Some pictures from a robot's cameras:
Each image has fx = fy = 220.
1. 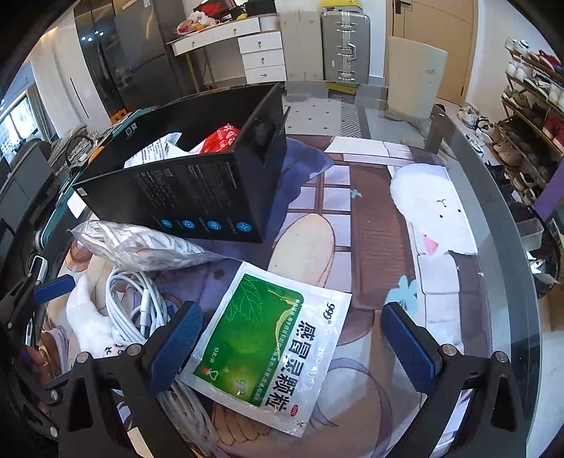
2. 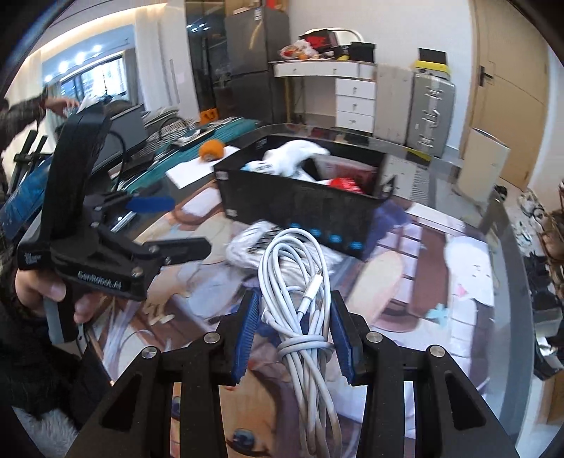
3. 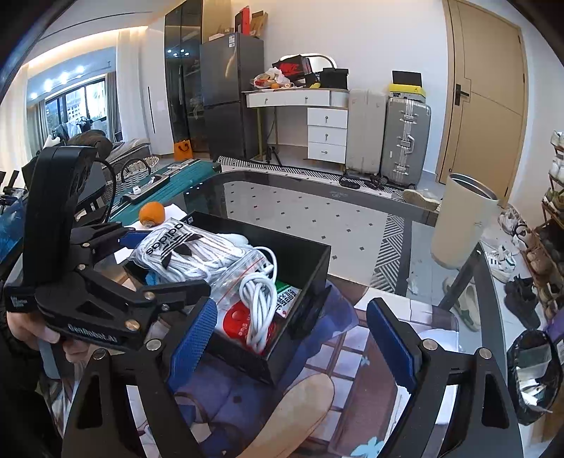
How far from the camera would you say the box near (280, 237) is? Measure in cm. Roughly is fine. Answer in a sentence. The distance between the camera and the box near (280, 237) comes out to 21 cm.
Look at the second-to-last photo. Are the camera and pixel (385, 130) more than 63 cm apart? yes
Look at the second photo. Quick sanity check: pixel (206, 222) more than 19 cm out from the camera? yes
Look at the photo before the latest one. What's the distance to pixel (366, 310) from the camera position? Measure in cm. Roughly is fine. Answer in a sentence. The distance between the camera and pixel (366, 310) comes out to 17 cm.
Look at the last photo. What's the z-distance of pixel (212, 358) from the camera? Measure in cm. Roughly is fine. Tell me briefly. The distance from the camera to pixel (212, 358) is 18 cm.
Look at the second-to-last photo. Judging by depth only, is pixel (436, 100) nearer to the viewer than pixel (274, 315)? no
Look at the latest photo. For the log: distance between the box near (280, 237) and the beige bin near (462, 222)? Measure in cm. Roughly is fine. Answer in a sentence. The box near (280, 237) and the beige bin near (462, 222) are 23 cm apart.
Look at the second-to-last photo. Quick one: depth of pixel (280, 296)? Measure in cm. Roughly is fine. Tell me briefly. Measured from the camera, pixel (280, 296) is 10 cm away.
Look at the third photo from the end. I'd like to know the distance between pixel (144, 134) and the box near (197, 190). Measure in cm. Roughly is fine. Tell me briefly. From pixel (144, 134) to the box near (197, 190) it is 17 cm.
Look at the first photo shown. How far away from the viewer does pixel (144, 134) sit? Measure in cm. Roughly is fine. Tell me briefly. The depth at pixel (144, 134) is 19 cm.
